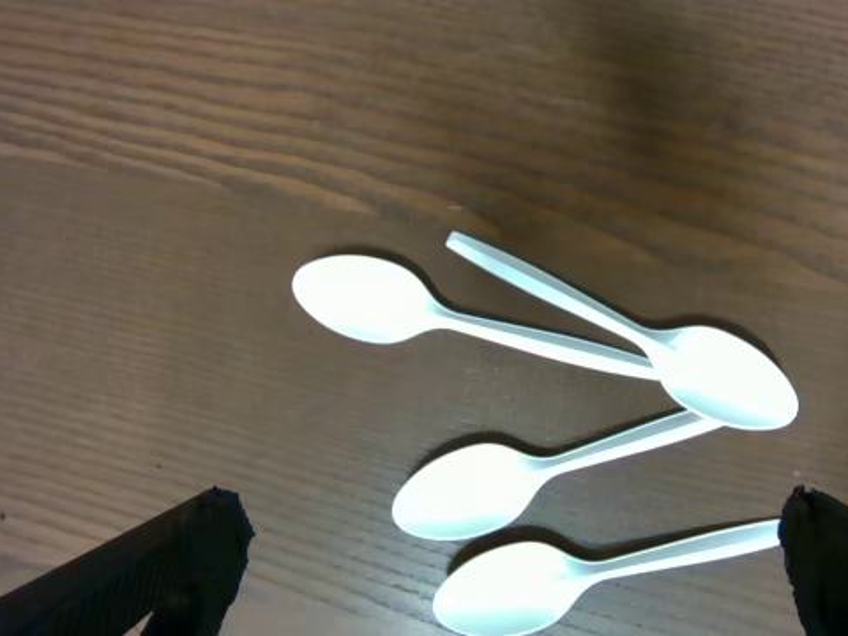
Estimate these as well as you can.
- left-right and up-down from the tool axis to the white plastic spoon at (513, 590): 0.003 m to the right / 0.141 m down
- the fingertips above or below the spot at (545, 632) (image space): above
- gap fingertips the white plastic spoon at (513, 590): 0.173 m
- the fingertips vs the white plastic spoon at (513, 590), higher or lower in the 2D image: higher
